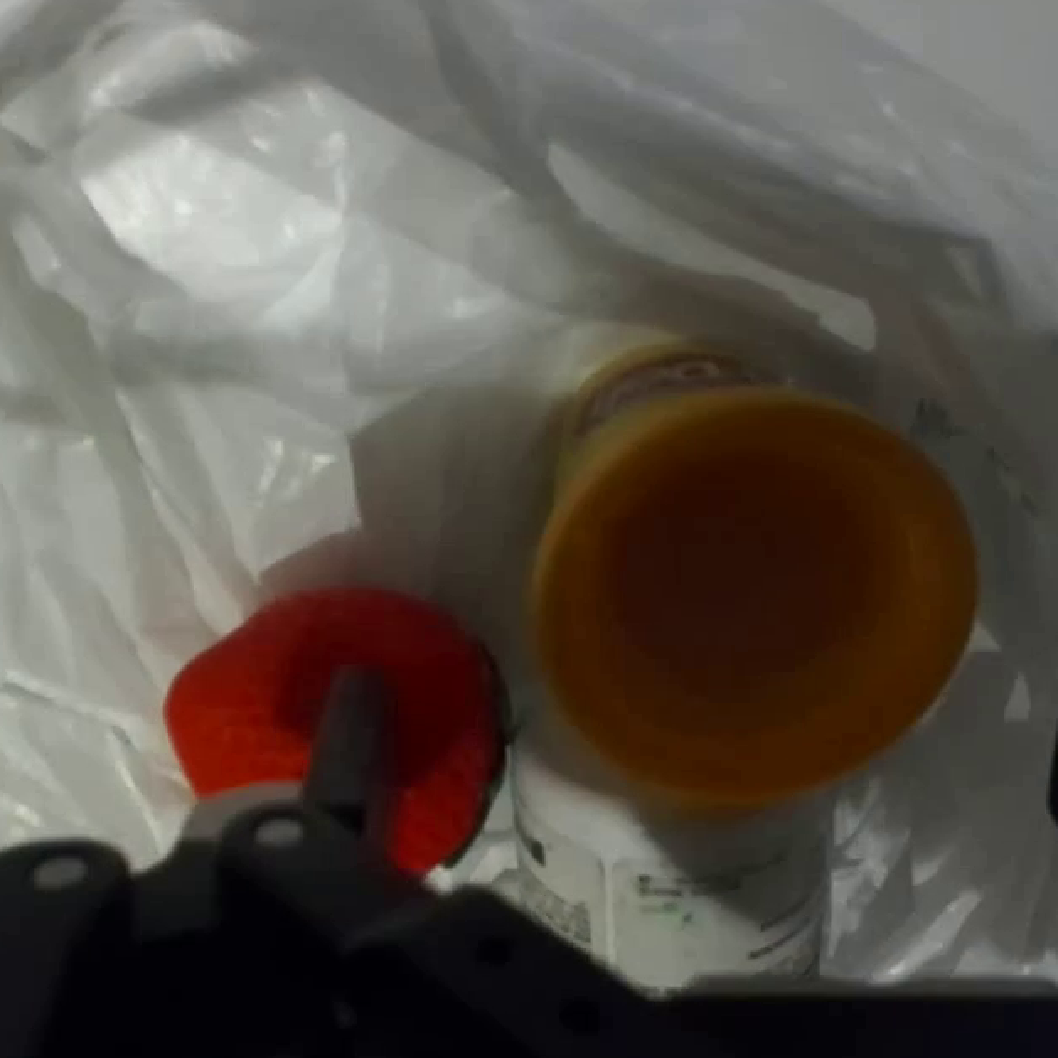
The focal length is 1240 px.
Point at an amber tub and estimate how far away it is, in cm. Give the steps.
Location: (753, 598)
Edge pixels: (547, 525), (947, 677)
Apparent size = sqrt((947 - 547)^2 + (677 - 525)^2) = 428 px
Actual size ≈ 5.0 cm
Depth = focal length * actual size / apparent size = 1240 * 5.0 / 428 = 14.5 cm
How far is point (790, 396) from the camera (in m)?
0.131
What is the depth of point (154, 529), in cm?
18.7
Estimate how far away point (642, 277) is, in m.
0.174
